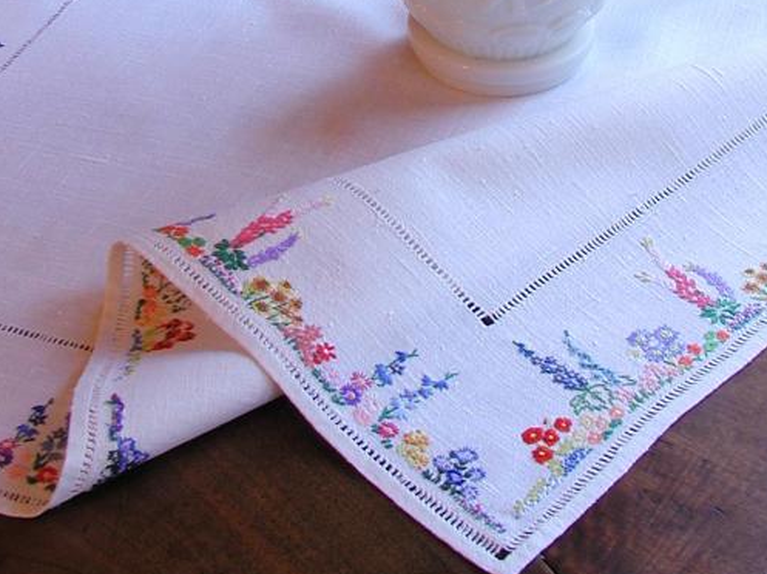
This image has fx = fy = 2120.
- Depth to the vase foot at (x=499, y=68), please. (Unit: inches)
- The depth is 52.7 inches.
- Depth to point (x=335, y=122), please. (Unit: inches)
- The depth is 52.7 inches.
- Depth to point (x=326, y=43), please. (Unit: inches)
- The depth is 55.8 inches.
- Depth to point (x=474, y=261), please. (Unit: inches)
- The depth is 47.0 inches.
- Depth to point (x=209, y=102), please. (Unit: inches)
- The depth is 53.6 inches.
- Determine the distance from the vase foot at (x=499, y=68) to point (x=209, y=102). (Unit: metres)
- That's roughly 0.189 metres.
